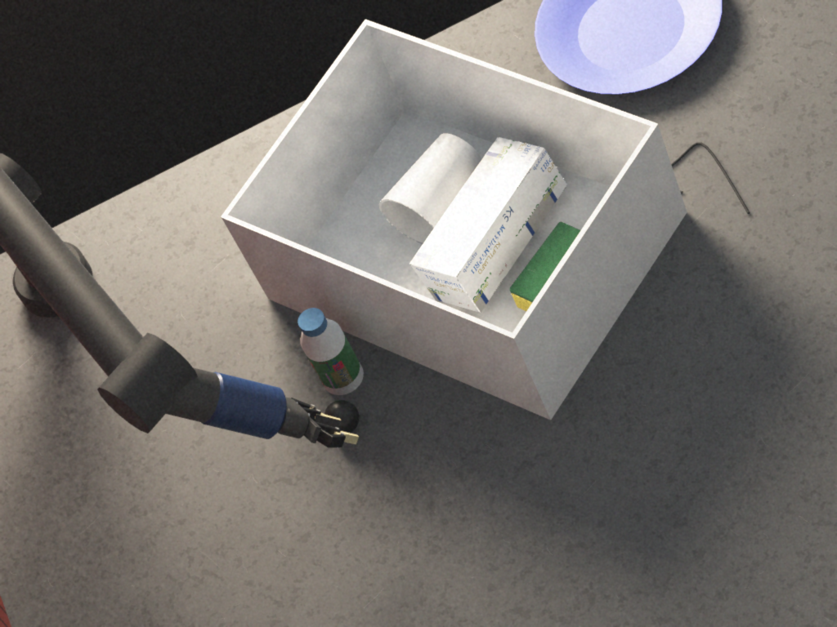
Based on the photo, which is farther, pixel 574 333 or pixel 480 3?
pixel 480 3

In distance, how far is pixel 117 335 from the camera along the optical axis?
279.6cm

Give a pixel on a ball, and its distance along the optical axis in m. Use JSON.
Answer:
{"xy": [344, 415], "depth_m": 3.021}

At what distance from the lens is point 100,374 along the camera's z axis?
3191mm

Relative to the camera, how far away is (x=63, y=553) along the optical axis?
3.066 m

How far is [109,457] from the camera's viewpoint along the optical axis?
3.122 meters

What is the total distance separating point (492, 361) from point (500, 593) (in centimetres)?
25.2

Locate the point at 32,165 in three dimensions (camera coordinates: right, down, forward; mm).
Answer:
(-534, -205, 3765)

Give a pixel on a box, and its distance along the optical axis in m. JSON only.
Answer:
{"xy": [489, 224], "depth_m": 3.052}

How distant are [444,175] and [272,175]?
197 millimetres

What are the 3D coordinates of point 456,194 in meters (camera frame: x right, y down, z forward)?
(0.044, -0.137, 3.127)

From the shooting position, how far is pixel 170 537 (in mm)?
3039

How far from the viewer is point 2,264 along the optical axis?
130.84 inches

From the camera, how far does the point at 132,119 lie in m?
3.773

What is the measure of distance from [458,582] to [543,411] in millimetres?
215

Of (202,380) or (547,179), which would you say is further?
(547,179)

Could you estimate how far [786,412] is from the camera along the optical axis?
2.913 metres

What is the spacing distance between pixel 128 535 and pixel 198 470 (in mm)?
107

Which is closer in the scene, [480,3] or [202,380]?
[202,380]
